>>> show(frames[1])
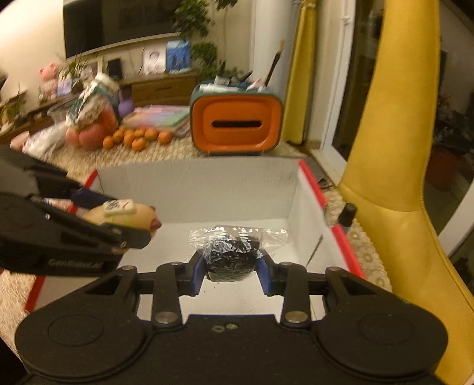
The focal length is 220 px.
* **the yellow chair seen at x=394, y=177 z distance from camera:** 0.315 metres
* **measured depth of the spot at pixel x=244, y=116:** 0.417 metres
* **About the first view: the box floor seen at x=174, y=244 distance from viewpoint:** 0.299 metres
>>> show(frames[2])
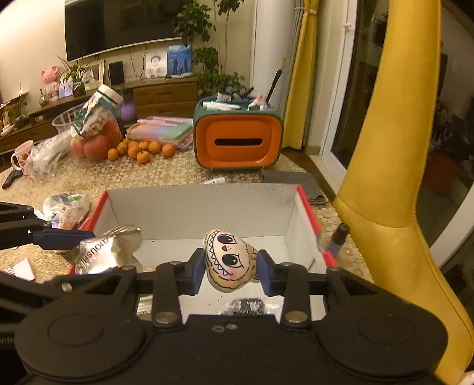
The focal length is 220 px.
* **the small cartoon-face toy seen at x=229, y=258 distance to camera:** 0.133 metres
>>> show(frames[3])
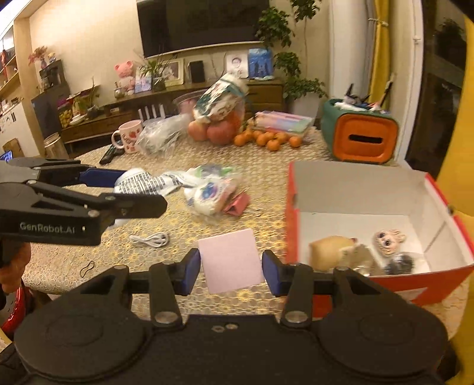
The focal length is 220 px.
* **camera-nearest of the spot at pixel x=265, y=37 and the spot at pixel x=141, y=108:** The spot at pixel x=265, y=37
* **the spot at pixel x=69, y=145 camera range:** 2.123 metres
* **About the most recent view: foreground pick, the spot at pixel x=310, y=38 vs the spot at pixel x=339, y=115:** The spot at pixel x=339, y=115
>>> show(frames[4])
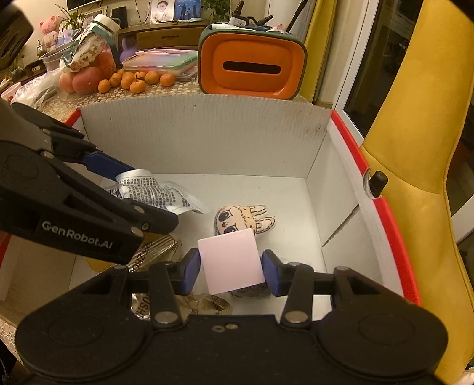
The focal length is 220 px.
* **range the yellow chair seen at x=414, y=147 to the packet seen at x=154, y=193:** 0.373 metres
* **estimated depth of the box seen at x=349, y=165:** 0.173 metres
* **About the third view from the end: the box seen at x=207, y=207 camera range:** 0.313 metres
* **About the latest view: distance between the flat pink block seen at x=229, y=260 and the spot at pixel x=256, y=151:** 0.150 metres
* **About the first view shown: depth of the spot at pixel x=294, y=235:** 0.301 metres
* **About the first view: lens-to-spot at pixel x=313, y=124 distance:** 1.482 metres
